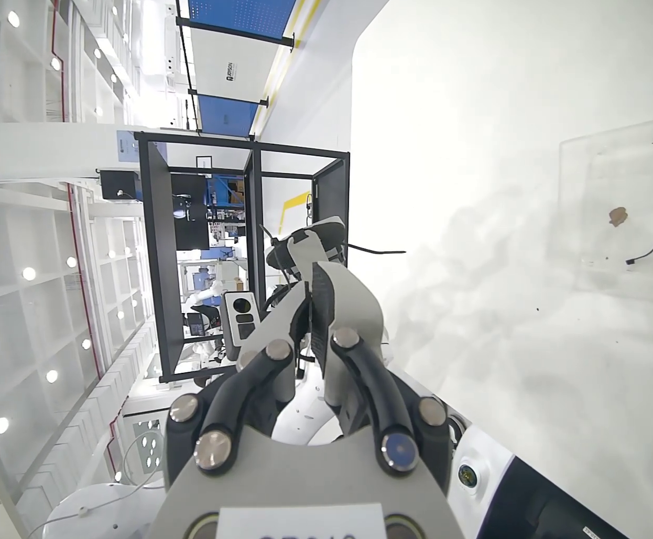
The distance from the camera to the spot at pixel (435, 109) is 0.32 metres.
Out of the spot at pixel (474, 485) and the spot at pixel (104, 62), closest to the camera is the spot at pixel (474, 485).
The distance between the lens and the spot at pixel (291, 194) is 2.83 metres.
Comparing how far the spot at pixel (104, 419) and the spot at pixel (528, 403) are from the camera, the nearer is the spot at pixel (528, 403).
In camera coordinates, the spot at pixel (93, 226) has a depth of 3.69 metres.
